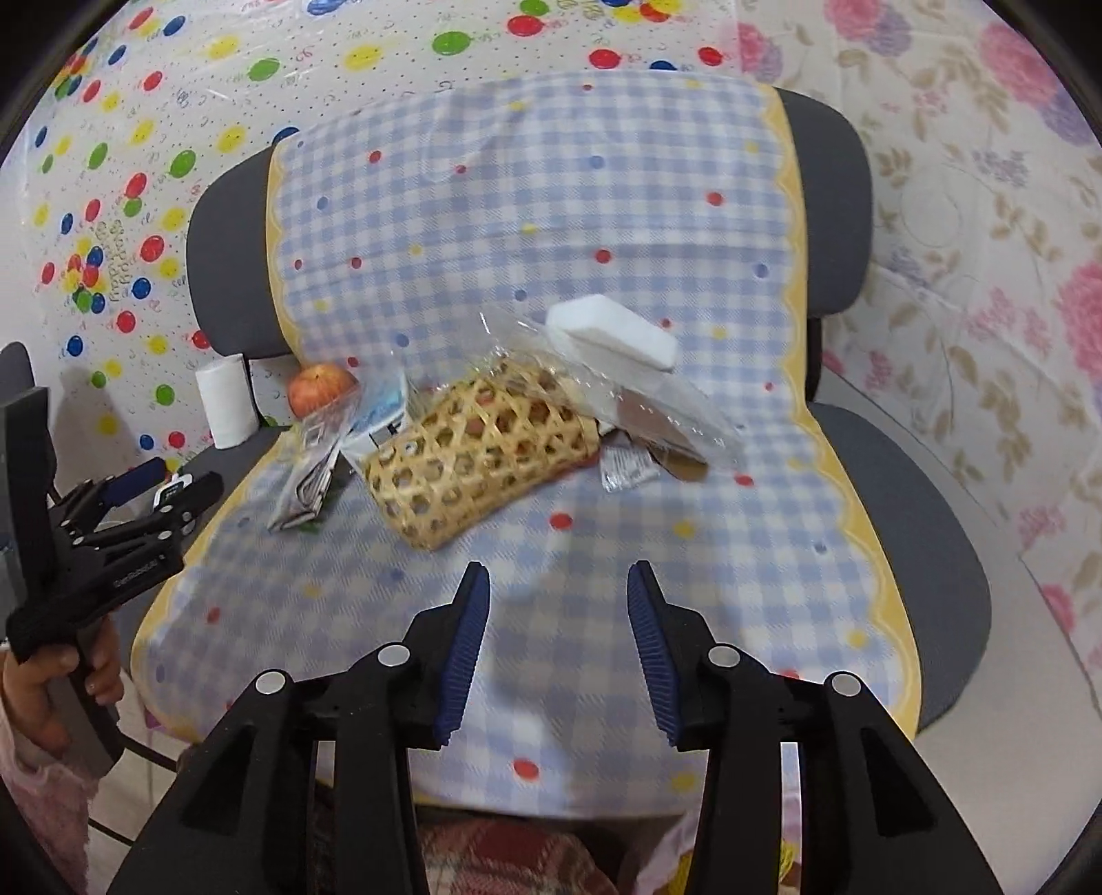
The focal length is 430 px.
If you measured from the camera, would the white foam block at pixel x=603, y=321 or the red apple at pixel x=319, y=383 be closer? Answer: The white foam block.
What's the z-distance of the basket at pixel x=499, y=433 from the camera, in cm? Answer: 24.1 centimetres.
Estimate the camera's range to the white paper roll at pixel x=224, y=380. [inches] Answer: 14.9 inches.
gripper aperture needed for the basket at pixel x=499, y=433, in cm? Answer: 8.0 centimetres.
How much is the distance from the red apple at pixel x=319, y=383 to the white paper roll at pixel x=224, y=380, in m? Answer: 0.135 metres.
